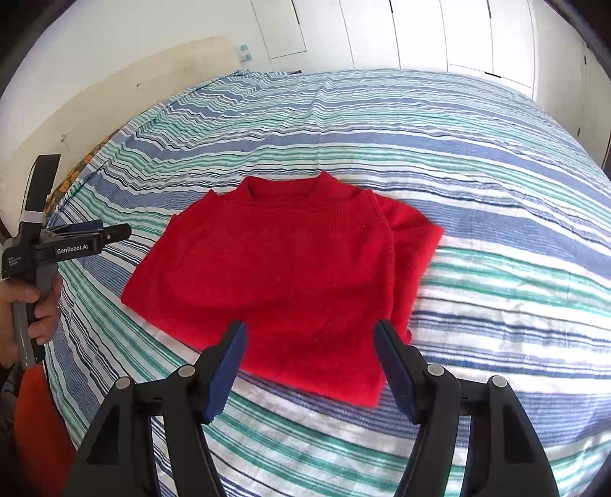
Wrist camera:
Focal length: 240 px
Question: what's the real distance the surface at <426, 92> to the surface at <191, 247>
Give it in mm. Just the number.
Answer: 824

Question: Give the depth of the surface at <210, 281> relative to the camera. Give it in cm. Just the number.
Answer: 25.8

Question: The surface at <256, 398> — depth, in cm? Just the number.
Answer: 16.8

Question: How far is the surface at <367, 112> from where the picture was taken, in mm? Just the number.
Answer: 491

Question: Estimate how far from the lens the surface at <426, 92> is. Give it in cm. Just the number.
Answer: 55.8

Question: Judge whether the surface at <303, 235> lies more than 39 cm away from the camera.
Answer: No.

